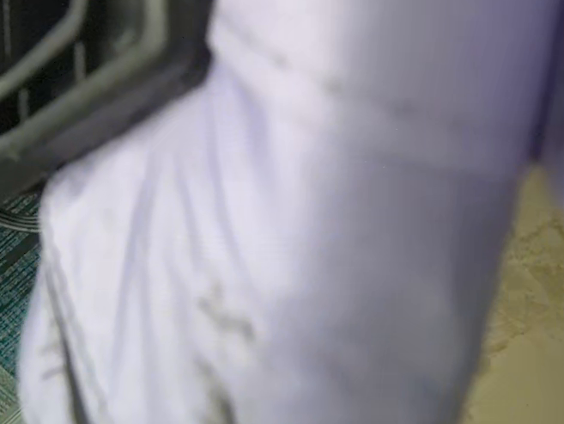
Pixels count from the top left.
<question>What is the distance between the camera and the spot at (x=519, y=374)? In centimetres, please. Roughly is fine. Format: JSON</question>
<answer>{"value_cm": 48}</answer>
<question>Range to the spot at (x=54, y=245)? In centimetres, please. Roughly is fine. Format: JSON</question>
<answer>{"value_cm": 7}</answer>
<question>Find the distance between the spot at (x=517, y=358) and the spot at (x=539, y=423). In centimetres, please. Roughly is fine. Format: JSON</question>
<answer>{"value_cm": 5}</answer>
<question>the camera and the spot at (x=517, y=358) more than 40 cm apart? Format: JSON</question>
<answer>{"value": true}</answer>
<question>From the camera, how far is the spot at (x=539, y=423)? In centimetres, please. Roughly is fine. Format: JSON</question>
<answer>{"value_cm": 45}</answer>
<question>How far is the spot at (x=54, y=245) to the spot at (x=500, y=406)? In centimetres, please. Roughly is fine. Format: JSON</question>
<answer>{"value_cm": 46}</answer>
